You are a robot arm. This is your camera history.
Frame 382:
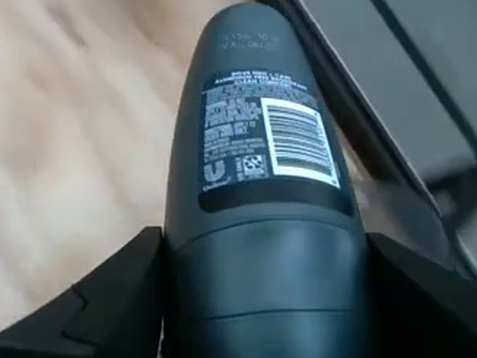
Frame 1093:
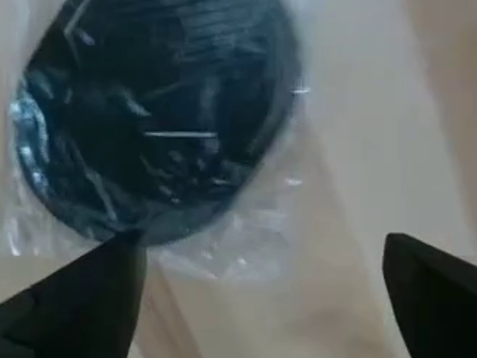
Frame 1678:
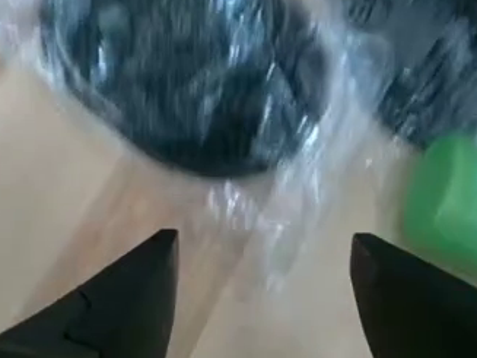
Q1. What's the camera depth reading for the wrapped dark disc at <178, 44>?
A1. 144 millimetres.

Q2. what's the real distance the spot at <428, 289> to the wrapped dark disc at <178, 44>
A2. 102 millimetres.

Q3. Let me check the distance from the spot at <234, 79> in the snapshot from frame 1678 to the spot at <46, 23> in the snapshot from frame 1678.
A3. 63 millimetres.

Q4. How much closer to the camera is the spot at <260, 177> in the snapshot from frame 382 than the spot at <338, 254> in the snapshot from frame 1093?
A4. 83 millimetres.

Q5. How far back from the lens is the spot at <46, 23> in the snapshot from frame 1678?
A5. 148 millimetres.

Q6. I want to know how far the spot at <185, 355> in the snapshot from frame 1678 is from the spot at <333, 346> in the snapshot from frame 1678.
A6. 47 millimetres.

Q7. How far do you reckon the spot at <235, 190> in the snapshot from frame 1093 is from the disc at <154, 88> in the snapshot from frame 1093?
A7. 43 millimetres.

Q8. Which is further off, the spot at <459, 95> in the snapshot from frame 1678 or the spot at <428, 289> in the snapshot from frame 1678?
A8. The spot at <459, 95> in the snapshot from frame 1678.

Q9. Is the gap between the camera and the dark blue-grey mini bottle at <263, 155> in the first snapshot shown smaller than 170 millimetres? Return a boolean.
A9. True

